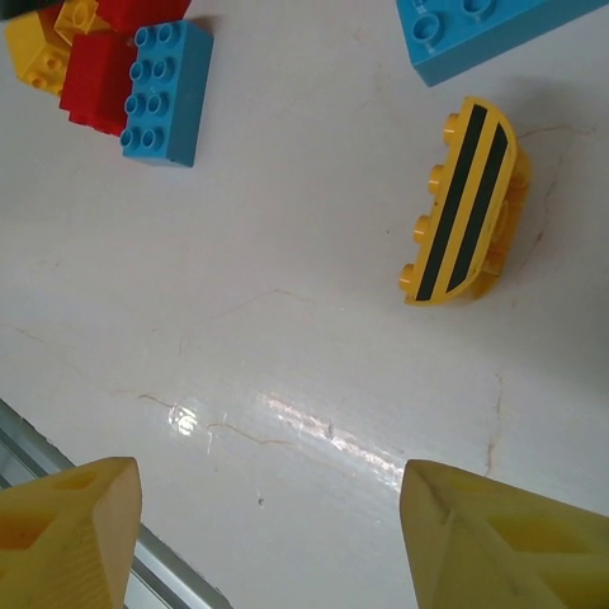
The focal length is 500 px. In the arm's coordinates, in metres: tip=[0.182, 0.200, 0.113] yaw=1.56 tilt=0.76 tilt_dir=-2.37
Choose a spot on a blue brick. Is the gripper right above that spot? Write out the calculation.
Blue brick: at (171, 66)
Where the gripper would land: (428, 408)
Offset right in the image ≈ -0.109 m
Offset up in the image ≈ 0.149 m
Image right, in the arm's axes = (cos(yaw), sin(yaw)) = (cos(1.56), sin(1.56)) = (0.011, 1.000)
Image up, in the arm's axes = (-sin(yaw), cos(yaw)) = (-1.000, 0.011)
Move = offset right × image right + offset up × image up = -0.109 × (0.011, 1.000) + 0.149 × (-1.000, 0.011) = (-0.150, -0.107) m
New position = tip + move = (0.182, 0.200) + (-0.150, -0.107) = (0.032, 0.093) m
Length of the move = √((-0.150)² + (-0.107)²) = 0.184 m
Lined up (within 0.02 m)? 0.184 ≥ 0.02, so no
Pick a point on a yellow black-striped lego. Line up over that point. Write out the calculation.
Yellow black-striped lego: at (464, 237)
Where the gripper would land: (428, 408)
Offset right in the image ≈ 0.019 m
Offset up in the image ≈ 0.055 m
Image right, in the arm's axes = (cos(yaw), sin(yaw)) = (cos(1.56), sin(1.56)) = (0.011, 1.000)
Image up, in the arm's axes = (-sin(yaw), cos(yaw)) = (-1.000, 0.011)
Move = offset right × image right + offset up × image up = 0.019 × (0.011, 1.000) + 0.055 × (-1.000, 0.011) = (-0.055, 0.020) m
New position = tip + move = (0.182, 0.200) + (-0.055, 0.020) = (0.127, 0.220) m
Length of the move = √((-0.055)² + 0.020²) = 0.059 m
Lined up before the move (within 0.02 m)? 0.059 ≥ 0.02, so no
